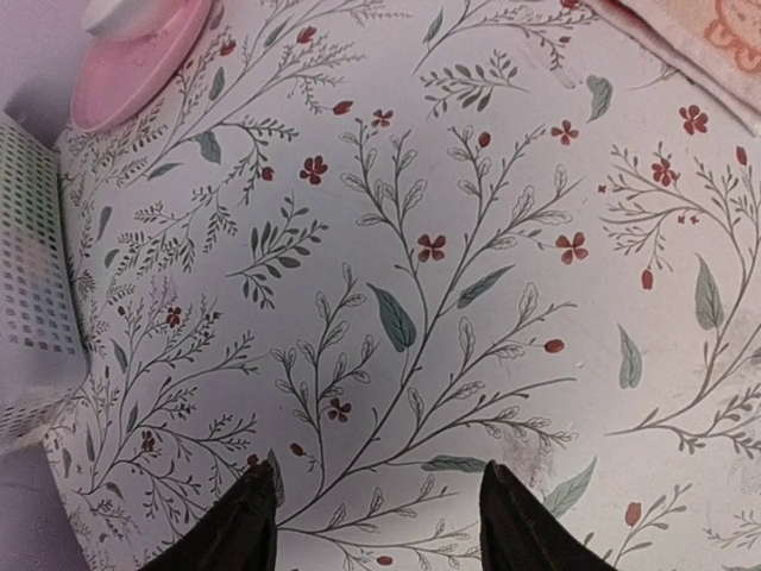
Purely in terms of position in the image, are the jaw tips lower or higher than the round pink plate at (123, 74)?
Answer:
Lower.
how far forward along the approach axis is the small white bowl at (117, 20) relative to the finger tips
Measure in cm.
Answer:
25.1 cm.
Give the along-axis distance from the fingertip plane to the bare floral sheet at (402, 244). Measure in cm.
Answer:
11.2 cm.
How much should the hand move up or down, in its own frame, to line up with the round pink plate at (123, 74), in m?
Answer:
0.137 m up.
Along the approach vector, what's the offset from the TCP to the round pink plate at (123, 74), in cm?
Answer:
30.7 cm.
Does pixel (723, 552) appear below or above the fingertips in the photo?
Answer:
Below.
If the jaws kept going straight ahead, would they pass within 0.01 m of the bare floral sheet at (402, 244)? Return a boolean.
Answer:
False
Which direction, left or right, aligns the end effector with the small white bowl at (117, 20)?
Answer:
Left.
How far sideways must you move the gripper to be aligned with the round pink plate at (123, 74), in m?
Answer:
0.253 m to the left.
